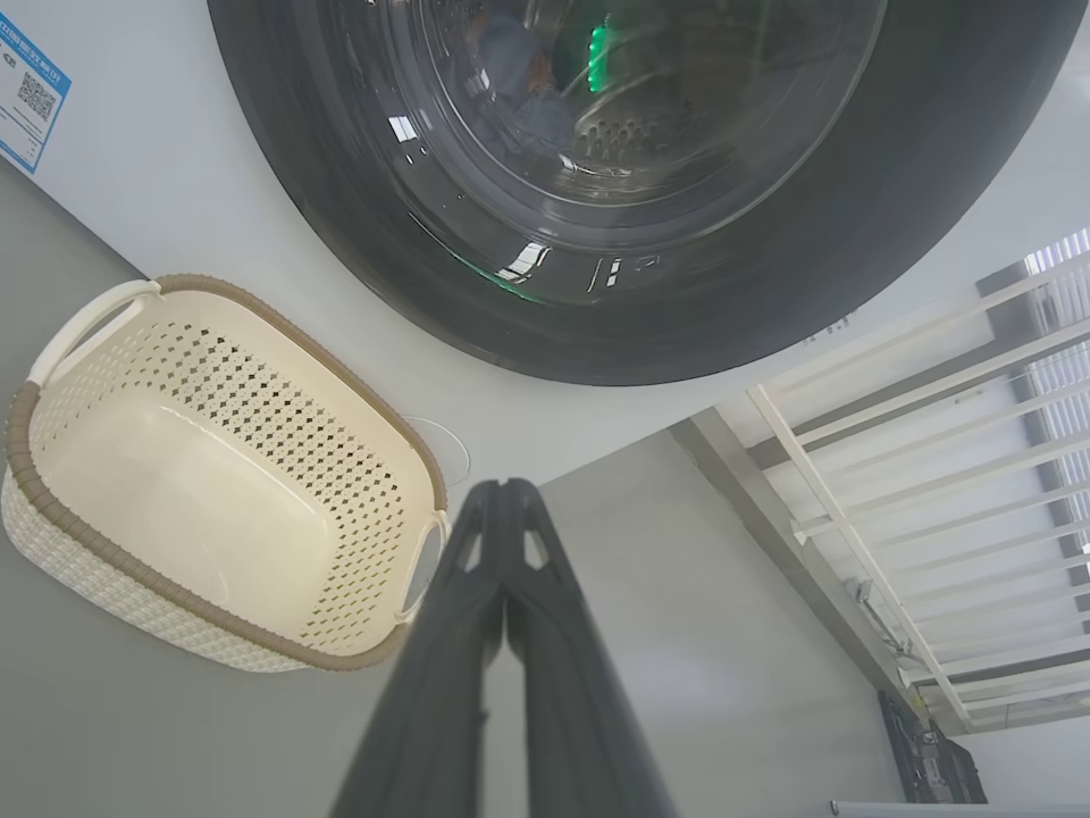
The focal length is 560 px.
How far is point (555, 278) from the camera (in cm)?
39.8
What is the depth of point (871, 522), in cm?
162.6
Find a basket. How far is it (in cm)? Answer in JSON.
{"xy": [224, 501], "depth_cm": 47.9}
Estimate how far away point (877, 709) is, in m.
1.778
